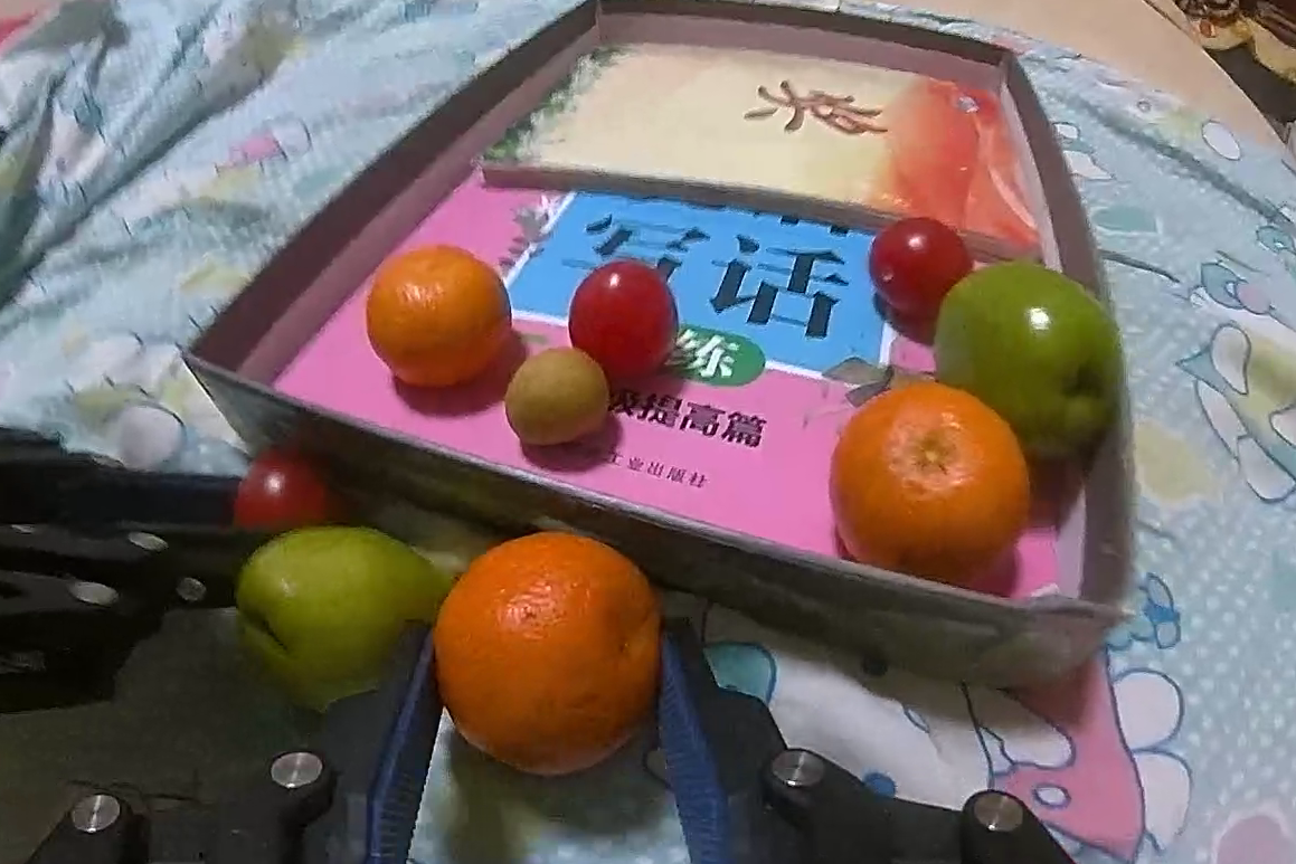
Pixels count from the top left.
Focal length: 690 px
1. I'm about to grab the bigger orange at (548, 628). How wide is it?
approx. 1.4 inches
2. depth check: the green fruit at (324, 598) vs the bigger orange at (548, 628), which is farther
the green fruit
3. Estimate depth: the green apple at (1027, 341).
approx. 4.4 inches
